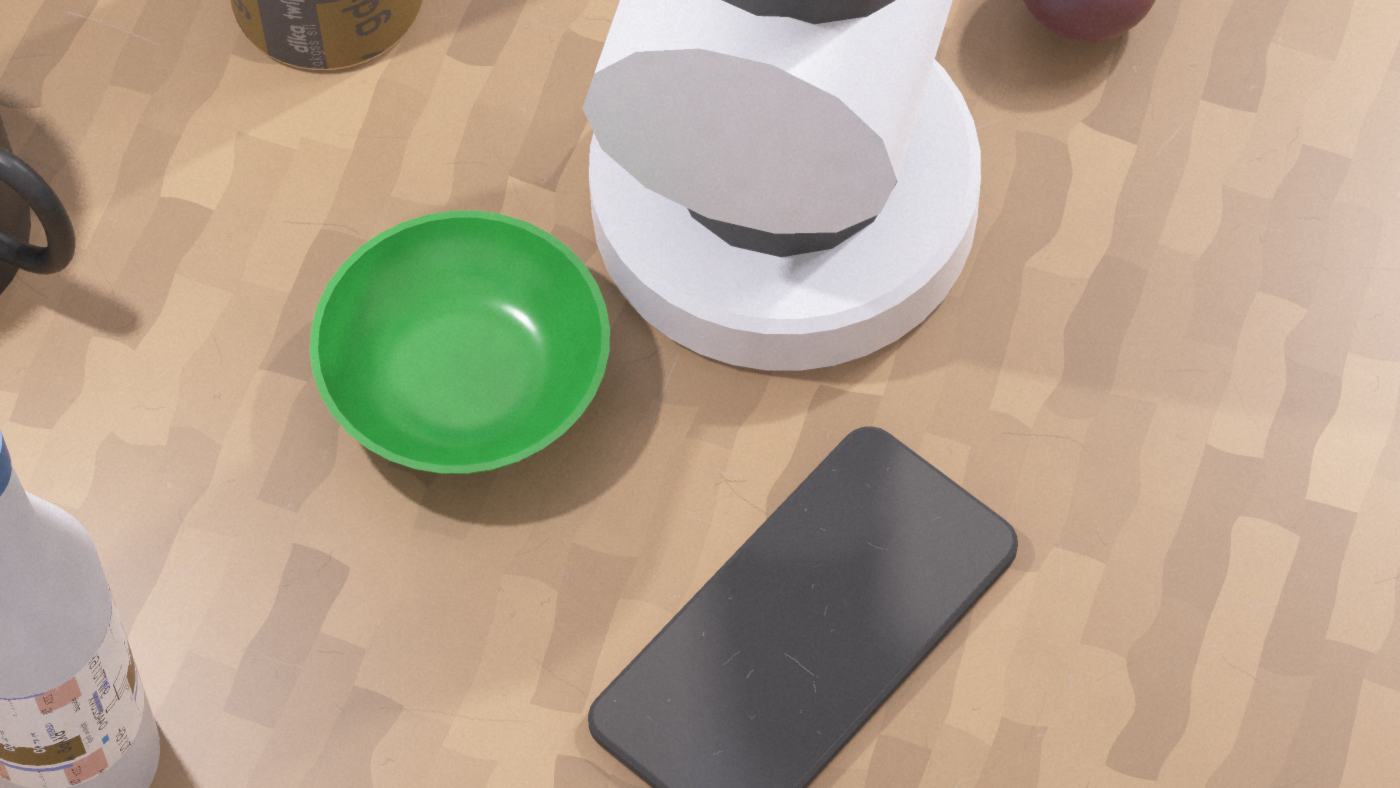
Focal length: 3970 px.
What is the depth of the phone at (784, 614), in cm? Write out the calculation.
Actual span ≈ 7.6 cm
Edge pixels: (727, 560), (880, 706)
Apparent span = √((880 - 727)² + (706 - 560)²) = 211 px
Distance from the camera = focal length × actual span / apparent span = 3970 × 7.6 / 211 = 143.0 cm
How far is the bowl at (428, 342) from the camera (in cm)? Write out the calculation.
Actual span ≈ 10.7 cm
Edge pixels: (310, 342), (609, 342)
Apparent span = 609 - 310 = 299 px
Distance from the camera = focal length × actual span / apparent span = 3970 × 10.7 / 299 = 142.1 cm
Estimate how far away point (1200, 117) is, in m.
1.484
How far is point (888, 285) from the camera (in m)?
1.411
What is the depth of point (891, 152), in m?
1.305
